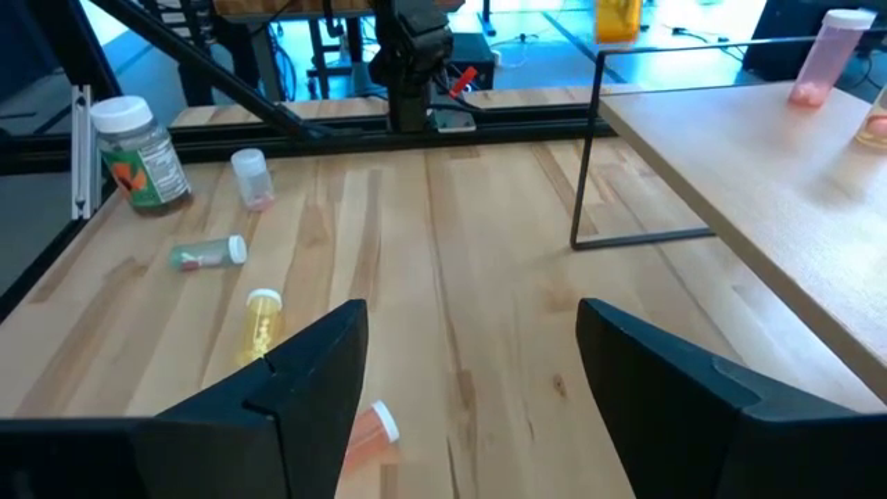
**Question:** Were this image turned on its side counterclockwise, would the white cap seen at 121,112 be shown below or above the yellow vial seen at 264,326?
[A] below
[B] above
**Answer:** A

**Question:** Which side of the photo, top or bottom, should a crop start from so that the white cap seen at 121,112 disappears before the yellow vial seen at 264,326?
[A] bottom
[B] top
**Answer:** B

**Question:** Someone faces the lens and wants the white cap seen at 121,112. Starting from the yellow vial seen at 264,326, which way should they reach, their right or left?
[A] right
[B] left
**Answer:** A

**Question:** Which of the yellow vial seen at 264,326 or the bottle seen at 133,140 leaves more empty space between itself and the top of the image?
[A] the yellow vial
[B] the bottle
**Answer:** A

